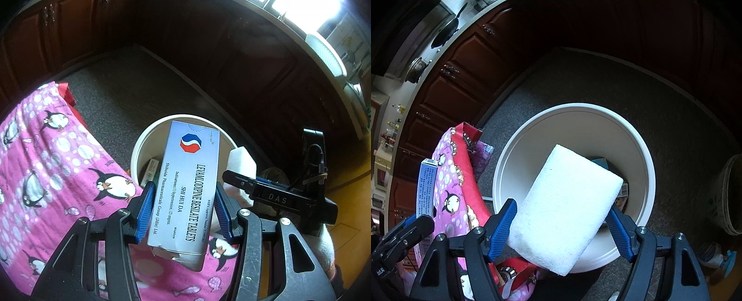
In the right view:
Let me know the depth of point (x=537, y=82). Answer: It's roughly 105.4 cm from the lens.
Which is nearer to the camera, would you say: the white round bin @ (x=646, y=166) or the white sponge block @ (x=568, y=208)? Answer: the white sponge block
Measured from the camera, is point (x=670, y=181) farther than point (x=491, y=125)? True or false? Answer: False.
